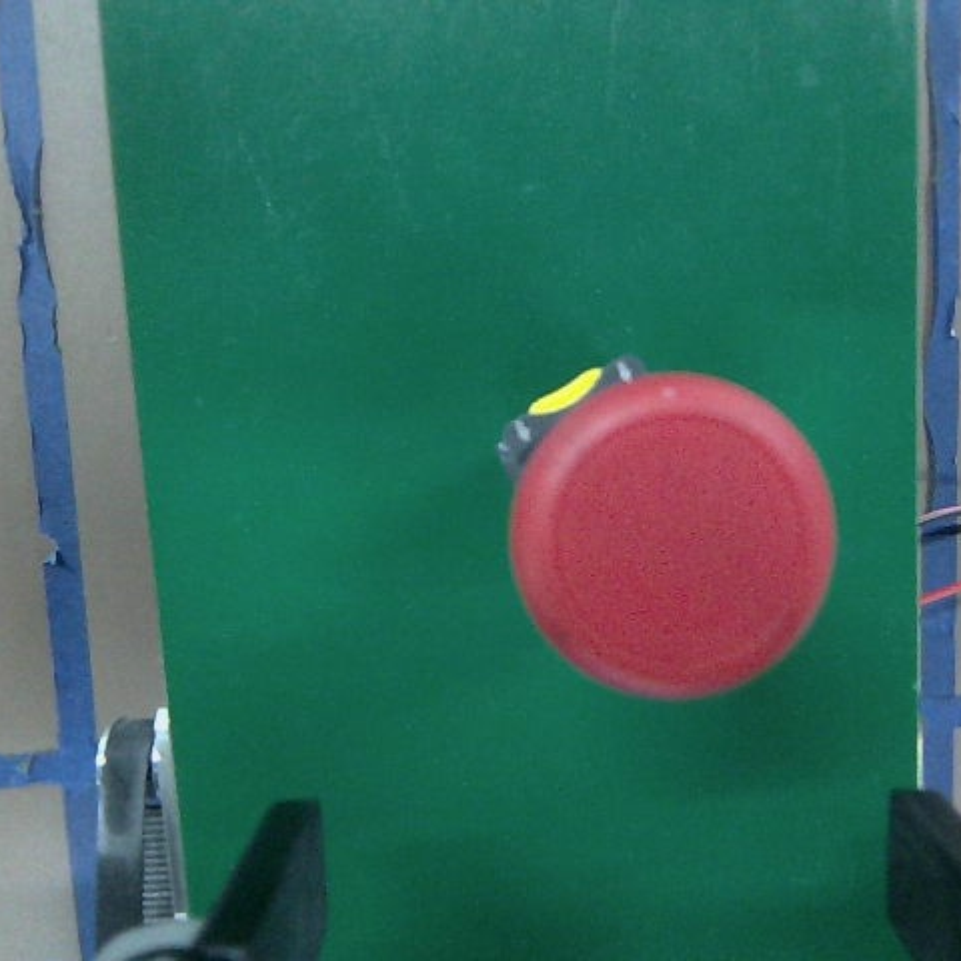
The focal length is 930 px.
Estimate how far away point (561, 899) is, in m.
0.189
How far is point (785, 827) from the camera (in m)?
0.190
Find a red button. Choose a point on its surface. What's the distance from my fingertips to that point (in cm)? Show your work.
Where the fingertips would meet: pixel (599, 815), depth: about 16.0 cm
Red button: pixel (675, 535), depth: about 14.0 cm
Forward = object depth - fingertip depth = 14.0 - 16.0 = -2.0 cm
Right of the fingertips: about 1.0 cm
Down from the fingertips: about -4.9 cm
Distance = sqrt(forward^2 + right^2 + down^2) = sqrt((-2.0)^2 + 1.0^2 + (-4.9)^2) = 5.4 cm
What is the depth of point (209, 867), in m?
0.183
